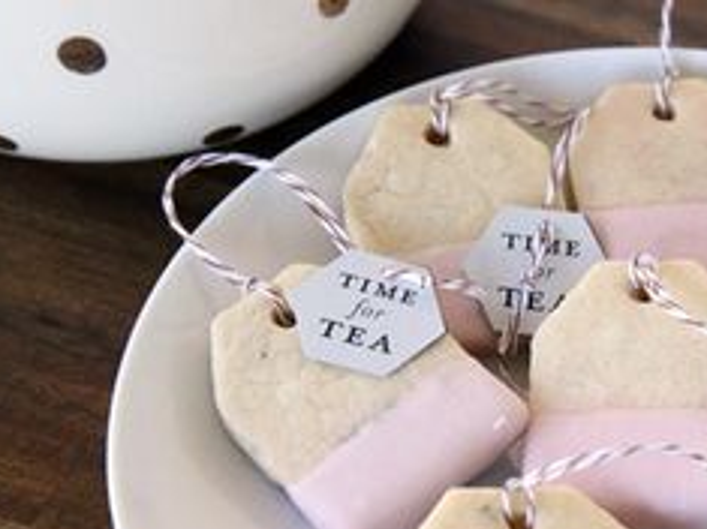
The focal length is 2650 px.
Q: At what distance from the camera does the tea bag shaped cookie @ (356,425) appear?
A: roughly 64.2 centimeters
